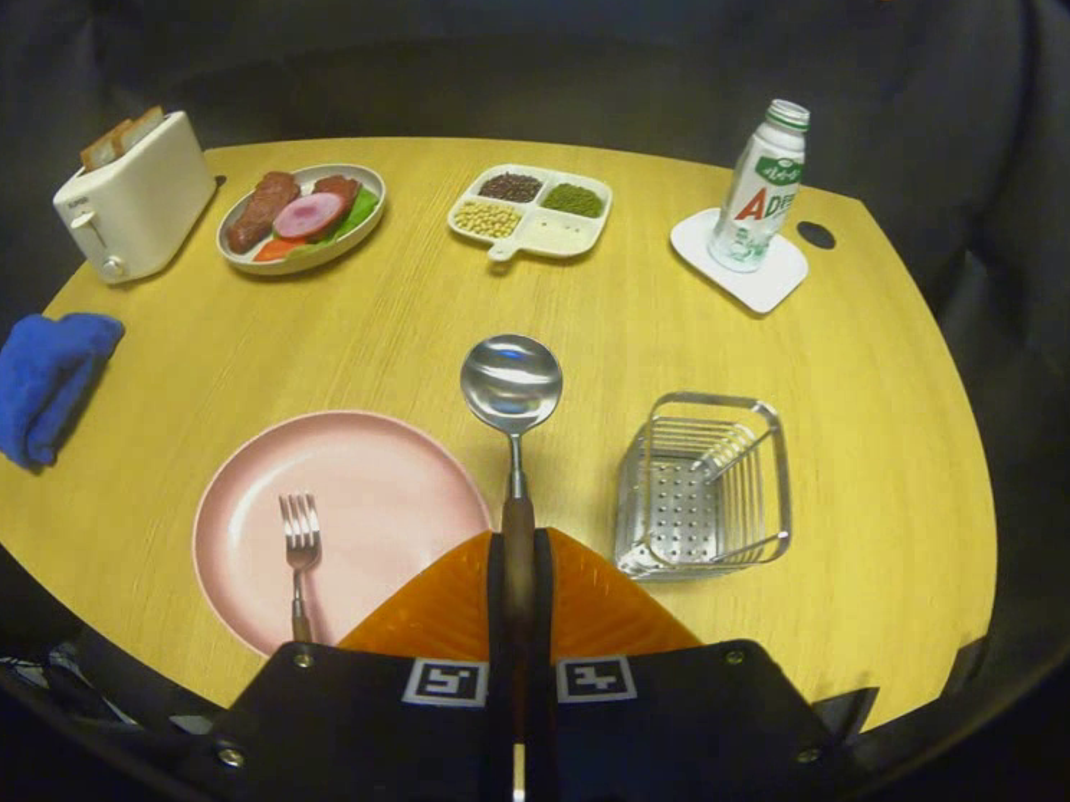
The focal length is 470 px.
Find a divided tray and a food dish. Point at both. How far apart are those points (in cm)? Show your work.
Divided tray: at (531, 211), depth ≈ 50.2 cm
Food dish: at (302, 217), depth ≈ 47.5 cm
Offset across the image ≈ 25.9 cm
Depth offset = 50.2 - 47.5 = 2.7 cm
Distance = √(offset across the image² + depth offset²) = √(25.9² + 2.7²) = 26.0 cm
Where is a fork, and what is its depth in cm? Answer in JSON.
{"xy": [299, 564], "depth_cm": 24.7}
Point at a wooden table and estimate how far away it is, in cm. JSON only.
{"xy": [397, 332], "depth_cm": 39.5}
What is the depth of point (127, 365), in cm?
35.1
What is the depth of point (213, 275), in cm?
44.5
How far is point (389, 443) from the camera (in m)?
0.31
